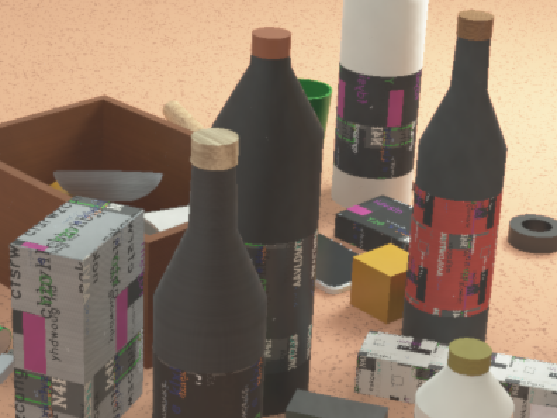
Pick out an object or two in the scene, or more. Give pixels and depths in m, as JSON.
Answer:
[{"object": "plug", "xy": [0, 369], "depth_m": 1.201}, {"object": "bottle", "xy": [208, 368], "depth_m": 0.938}, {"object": "bowl", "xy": [107, 183], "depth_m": 1.332}]

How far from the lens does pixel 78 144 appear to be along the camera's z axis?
148.6cm

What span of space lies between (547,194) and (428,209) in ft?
1.393

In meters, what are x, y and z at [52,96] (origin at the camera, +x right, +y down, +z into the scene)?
(-0.289, -0.144, 1.840)

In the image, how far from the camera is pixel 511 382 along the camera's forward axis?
1.168 m

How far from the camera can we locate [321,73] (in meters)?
1.967

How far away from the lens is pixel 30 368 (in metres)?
1.098

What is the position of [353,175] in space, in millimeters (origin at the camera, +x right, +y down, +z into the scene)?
(80, -36, 1540)

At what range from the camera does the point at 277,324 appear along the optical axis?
1.141 m

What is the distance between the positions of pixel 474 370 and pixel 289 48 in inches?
10.98

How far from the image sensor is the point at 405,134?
152.5 cm

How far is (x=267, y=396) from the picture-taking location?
1.166m

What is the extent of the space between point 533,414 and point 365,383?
0.147m

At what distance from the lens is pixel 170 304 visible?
0.934m
